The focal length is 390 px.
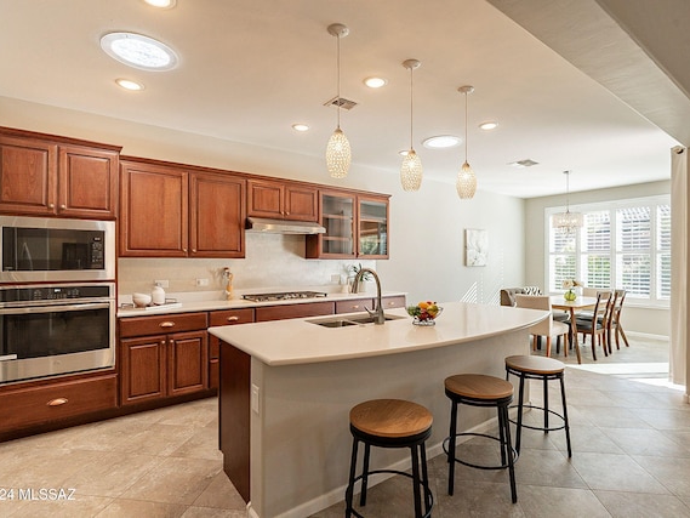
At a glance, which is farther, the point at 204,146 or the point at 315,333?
the point at 204,146

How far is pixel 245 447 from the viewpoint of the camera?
7.01 feet

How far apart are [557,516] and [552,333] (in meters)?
3.43

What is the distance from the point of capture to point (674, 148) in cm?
395

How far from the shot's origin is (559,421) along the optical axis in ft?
10.4

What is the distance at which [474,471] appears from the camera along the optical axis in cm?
246

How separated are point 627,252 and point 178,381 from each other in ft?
24.4

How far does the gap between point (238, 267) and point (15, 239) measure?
6.62ft

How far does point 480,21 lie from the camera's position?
2173 millimetres

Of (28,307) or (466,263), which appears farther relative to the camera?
(466,263)

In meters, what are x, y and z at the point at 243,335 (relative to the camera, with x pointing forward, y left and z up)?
(2.27, 0.58, -0.44)

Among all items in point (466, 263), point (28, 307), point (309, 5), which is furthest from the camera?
point (466, 263)

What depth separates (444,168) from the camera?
18.9 feet

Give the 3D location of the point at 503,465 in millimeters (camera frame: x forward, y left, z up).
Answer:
(2444, -1010, -1309)

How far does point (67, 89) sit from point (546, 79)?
3.74m

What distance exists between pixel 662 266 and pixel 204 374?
731 cm

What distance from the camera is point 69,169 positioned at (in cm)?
310

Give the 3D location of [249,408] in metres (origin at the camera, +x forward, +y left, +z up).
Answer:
(2.08, 0.51, -0.79)

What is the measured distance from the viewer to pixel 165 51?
2.57 meters

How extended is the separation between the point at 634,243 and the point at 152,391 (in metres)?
7.70

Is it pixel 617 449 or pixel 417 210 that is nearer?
pixel 617 449

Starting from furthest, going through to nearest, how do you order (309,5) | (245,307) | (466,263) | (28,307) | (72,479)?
(466,263) > (245,307) > (28,307) > (72,479) > (309,5)

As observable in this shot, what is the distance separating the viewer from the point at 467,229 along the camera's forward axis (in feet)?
23.4
